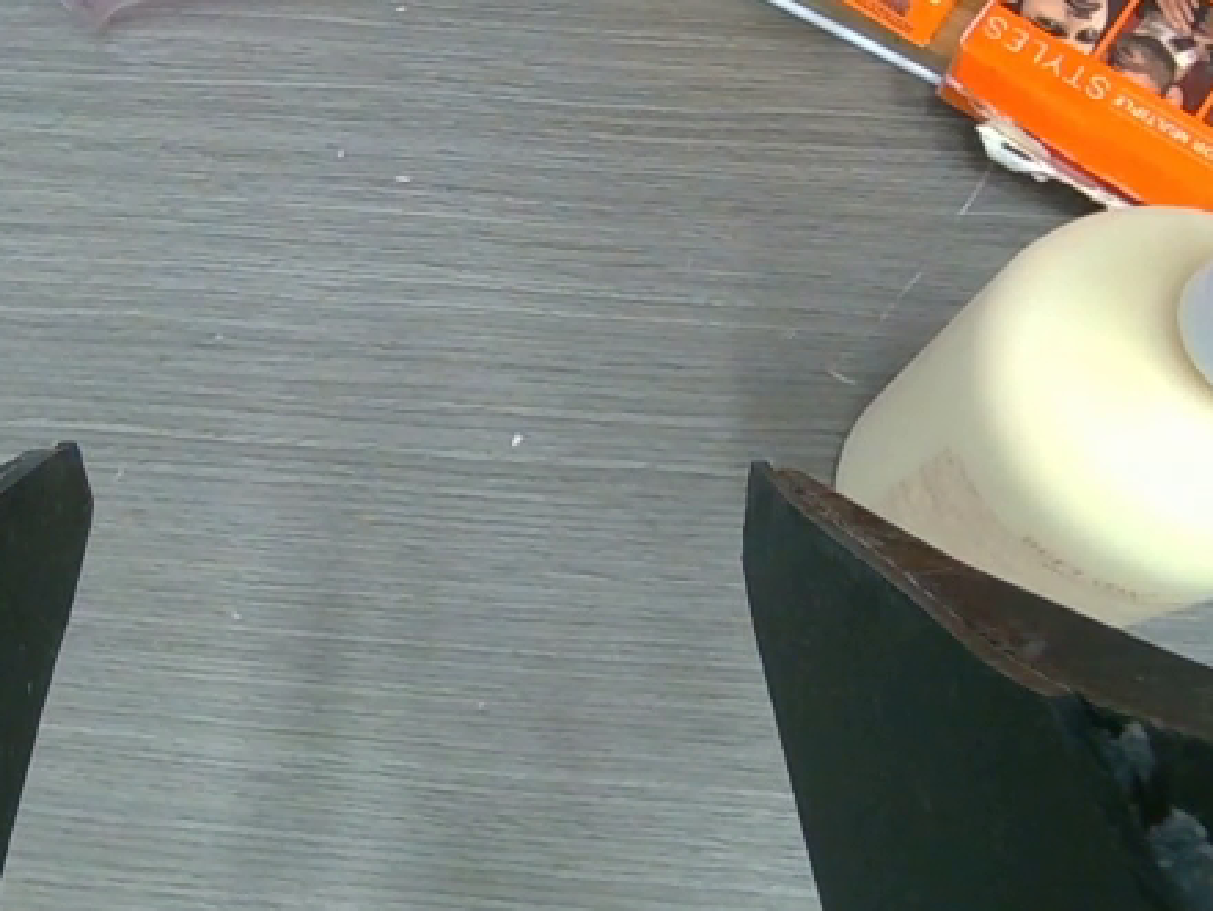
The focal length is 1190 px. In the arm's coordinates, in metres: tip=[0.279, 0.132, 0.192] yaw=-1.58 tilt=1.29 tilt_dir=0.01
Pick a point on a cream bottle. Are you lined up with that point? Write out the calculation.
Cream bottle: at (1123, 441)
Spot straight below the gripper: (461, 691)
Gap right in the image ~ 0.124 m
Gap up in the image ~ 0.028 m
Image right, in the arm's axes = (cos(yaw), sin(yaw)) = (cos(-1.58), sin(-1.58)) = (-0.009, -1.000)
Image up, in the arm's axes = (-sin(yaw), cos(yaw)) = (1.000, -0.009)
Move = gap right * image right + gap up * image up = 0.124 * (-0.009, -1.000) + 0.028 * (1.000, -0.009) = (0.027, -0.124) m
New position = tip + move = (0.279, 0.132) + (0.027, -0.124) = (0.306, 0.008) m
Distance to move = sqrt(0.027**2 + (-0.124)**2) = 0.127 m
Lined up (within 0.02 m)? 0.127 >= 0.02, so no
